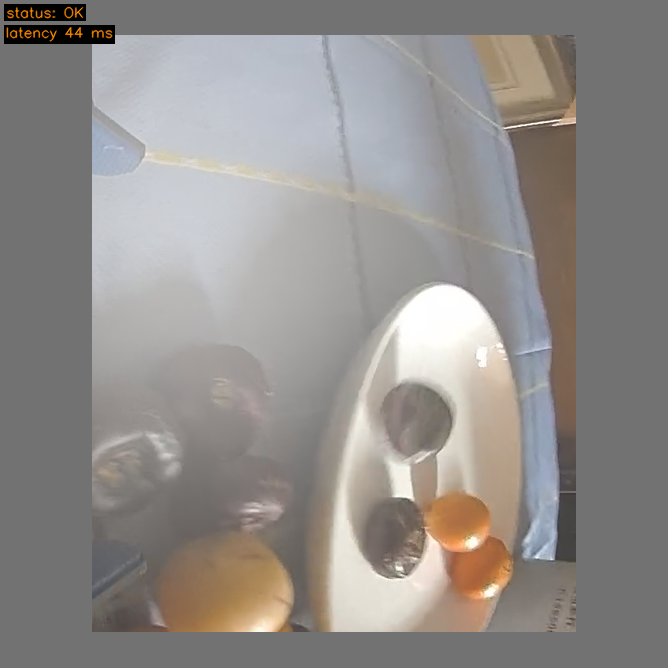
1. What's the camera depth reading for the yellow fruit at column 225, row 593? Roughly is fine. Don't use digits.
Twelve centimetres
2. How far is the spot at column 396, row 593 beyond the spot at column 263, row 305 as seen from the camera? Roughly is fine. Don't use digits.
Six centimetres
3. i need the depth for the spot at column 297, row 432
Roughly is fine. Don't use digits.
Twenty-one centimetres
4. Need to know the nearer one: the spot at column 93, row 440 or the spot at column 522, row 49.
The spot at column 93, row 440
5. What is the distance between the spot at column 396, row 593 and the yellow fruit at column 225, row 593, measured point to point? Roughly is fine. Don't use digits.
Seventeen centimetres
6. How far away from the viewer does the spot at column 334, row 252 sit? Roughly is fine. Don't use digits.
Twenty-five centimetres
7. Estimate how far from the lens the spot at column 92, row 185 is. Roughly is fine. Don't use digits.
Fourteen centimetres
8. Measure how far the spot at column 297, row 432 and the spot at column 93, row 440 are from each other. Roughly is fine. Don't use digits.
Eleven centimetres
